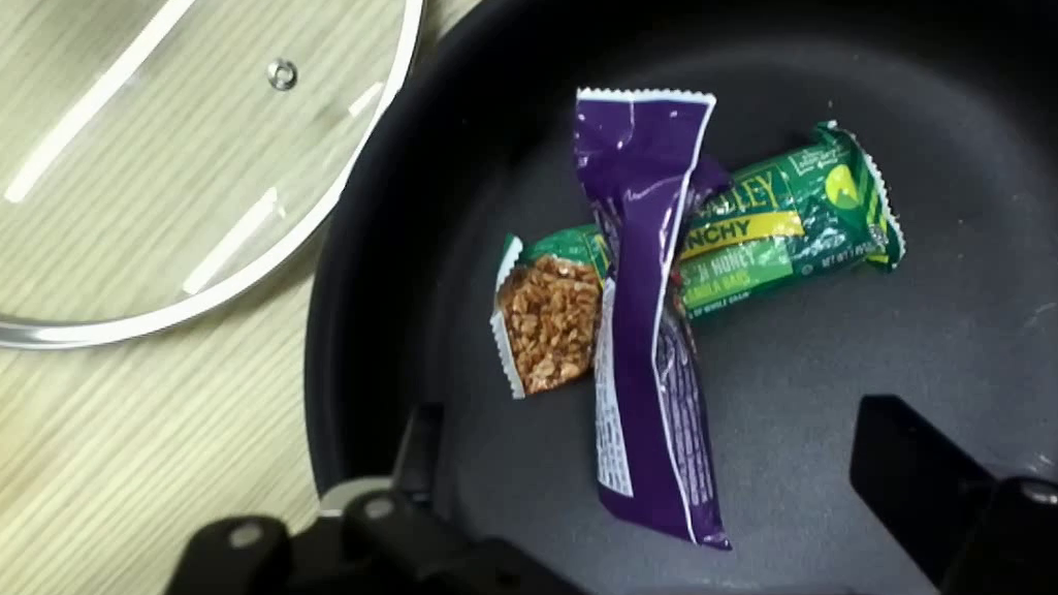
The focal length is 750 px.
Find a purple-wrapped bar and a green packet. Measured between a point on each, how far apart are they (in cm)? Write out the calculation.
Purple-wrapped bar: at (643, 301), depth ≈ 22.2 cm
Green packet: at (787, 227), depth ≈ 24.0 cm
Difference in the image plane ≈ 5.5 cm
Depth difference = 24.0 − 22.2 = 1.8 cm
Total distance = √(difference in the image plane² + depth difference²) = √(5.5² + 1.8²) = 5.8 cm
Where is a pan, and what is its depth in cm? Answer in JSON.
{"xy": [958, 342], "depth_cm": 26.1}
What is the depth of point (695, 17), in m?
0.255
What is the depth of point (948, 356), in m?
0.261
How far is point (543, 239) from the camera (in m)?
0.250
